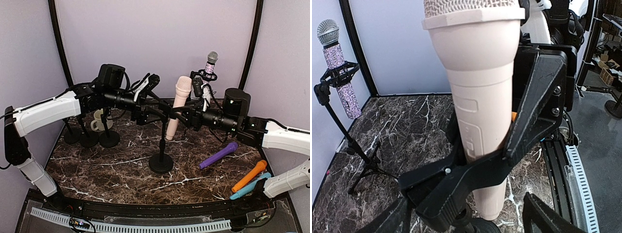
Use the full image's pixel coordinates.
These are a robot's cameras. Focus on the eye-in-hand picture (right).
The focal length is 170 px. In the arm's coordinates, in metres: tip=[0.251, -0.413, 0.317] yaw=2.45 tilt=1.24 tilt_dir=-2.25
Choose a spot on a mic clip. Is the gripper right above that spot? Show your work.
Mic clip: pixel (458, 180)
Where the gripper would land: (467, 205)
Gap right in the picture ≈ -0.004 m
Gap up in the picture ≈ 0.010 m
Picture right, in the arm's axes = (cos(yaw), sin(yaw)) = (cos(2.45), sin(2.45)) = (-0.770, 0.638)
Picture up, in the arm's axes = (-sin(yaw), cos(yaw)) = (-0.638, -0.770)
Move = gap right × picture right + gap up × picture up = -0.004 × (-0.770, 0.638) + 0.010 × (-0.638, -0.770) = (-0.003, -0.010) m
Target = tip + move = (0.251, -0.413) + (-0.003, -0.010) = (0.248, -0.423) m
Length of the move = √((-0.003)² + (-0.010)²) = 0.010 m
Lined up (within 0.02 m)? 0.010 < 0.02, so yes
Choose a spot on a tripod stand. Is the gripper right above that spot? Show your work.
Tripod stand: pixel (366, 160)
Where the gripper would land: (467, 205)
Gap right in the picture ≈ -0.267 m
Gap up in the picture ≈ 0.167 m
Picture right, in the arm's axes = (cos(yaw), sin(yaw)) = (cos(2.45), sin(2.45)) = (-0.770, 0.638)
Picture up, in the arm's axes = (-sin(yaw), cos(yaw)) = (-0.638, -0.770)
Move = gap right × picture right + gap up × picture up = -0.267 × (-0.770, 0.638) + 0.167 × (-0.638, -0.770) = (0.099, -0.299) m
Target = tip + move = (0.251, -0.413) + (0.099, -0.299) = (0.350, -0.712) m
Length of the move = √(0.099² + (-0.299)²) = 0.315 m
Lined up (within 0.02 m)? 0.315 ≥ 0.02, so no
